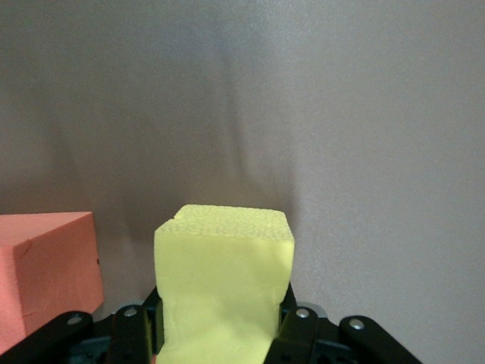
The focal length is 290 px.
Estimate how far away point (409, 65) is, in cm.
16.4
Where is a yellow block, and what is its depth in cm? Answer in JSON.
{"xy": [224, 258], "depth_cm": 11.8}
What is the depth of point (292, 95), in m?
0.167
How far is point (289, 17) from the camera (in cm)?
16.1
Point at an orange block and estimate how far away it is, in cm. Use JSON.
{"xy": [49, 263], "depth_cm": 13.8}
